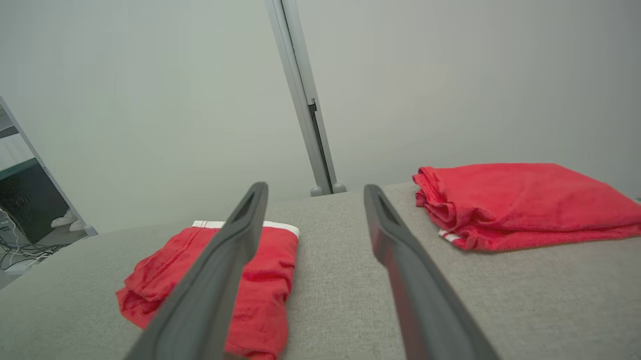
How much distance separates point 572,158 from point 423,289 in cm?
84.1

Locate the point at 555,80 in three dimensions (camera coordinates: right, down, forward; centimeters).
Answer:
(54.8, -22.3, 54.1)

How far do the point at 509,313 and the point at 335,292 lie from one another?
0.143 meters

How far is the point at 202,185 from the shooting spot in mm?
790

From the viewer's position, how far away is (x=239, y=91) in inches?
25.40

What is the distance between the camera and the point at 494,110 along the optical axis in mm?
587

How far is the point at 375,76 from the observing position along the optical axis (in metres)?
0.589

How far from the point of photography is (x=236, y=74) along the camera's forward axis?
0.627 m

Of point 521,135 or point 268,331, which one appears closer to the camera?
point 268,331

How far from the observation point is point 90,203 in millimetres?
893

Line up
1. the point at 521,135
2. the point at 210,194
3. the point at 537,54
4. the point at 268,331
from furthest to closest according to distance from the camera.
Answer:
the point at 210,194 > the point at 521,135 > the point at 537,54 > the point at 268,331

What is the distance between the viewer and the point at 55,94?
0.712 metres

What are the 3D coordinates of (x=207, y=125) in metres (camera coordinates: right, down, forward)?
(-0.319, -0.146, 0.697)

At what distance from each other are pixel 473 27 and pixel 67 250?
1007 mm

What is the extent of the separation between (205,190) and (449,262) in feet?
2.468

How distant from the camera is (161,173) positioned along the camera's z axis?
2.589 ft

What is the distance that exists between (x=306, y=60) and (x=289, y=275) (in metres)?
0.521

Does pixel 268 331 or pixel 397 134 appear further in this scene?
pixel 397 134

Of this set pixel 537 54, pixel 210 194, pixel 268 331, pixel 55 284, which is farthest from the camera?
pixel 210 194

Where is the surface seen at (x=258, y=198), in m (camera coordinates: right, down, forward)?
(-0.023, 0.008, 0.095)

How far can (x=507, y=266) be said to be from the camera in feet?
0.722

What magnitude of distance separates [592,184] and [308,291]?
0.341m
